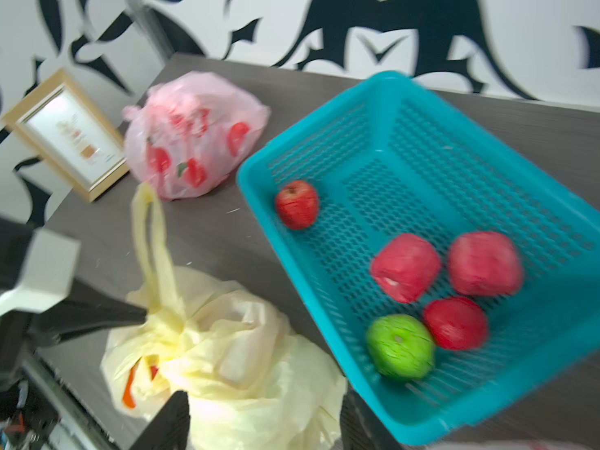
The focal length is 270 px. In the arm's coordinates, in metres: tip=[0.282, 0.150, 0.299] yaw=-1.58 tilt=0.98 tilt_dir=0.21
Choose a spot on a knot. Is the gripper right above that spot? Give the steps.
Knot: at (162, 322)
Going straight down, the gripper lands at: (341, 401)
Error right in the image ≈ -0.139 m
Error up in the image ≈ 0.059 m
Image right, in the arm's axes = (cos(yaw), sin(yaw)) = (cos(-1.58), sin(-1.58)) = (-0.009, -1.000)
Image up, in the arm's axes = (-sin(yaw), cos(yaw)) = (1.000, -0.009)
Move = error right × image right + error up × image up = -0.139 × (-0.009, -1.000) + 0.059 × (1.000, -0.009) = (0.060, 0.138) m
Target = tip + move = (0.282, 0.150) + (0.060, 0.138) = (0.342, 0.288) m
Length of the move = √(0.060² + 0.138²) = 0.150 m
Lined up (within 0.02 m)? 0.150 ≥ 0.02, so no
